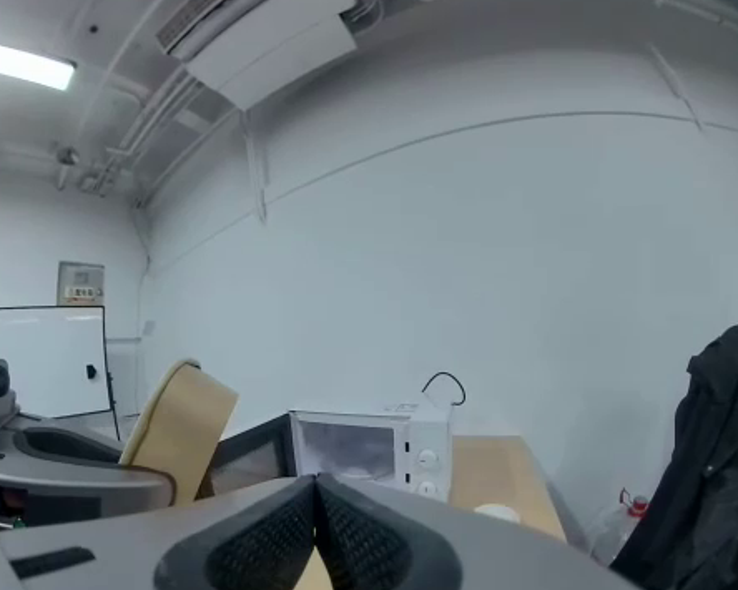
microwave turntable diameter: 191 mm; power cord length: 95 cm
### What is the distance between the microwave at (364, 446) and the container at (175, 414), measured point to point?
approximately 0.641 meters

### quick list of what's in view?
microwave, whiteboard, dark jacket, wooden table, ceiling light, gripper fingers

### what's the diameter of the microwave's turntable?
the microwave's turntable is 191 mm in diameter.

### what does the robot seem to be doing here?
something with the open microwave, maybe loading or closing it

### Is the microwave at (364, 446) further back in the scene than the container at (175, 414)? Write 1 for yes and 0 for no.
1

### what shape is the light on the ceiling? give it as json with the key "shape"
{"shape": "rectangle"}

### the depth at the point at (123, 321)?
approximately 1.687 meters

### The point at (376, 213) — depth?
approximately 1.187 meters

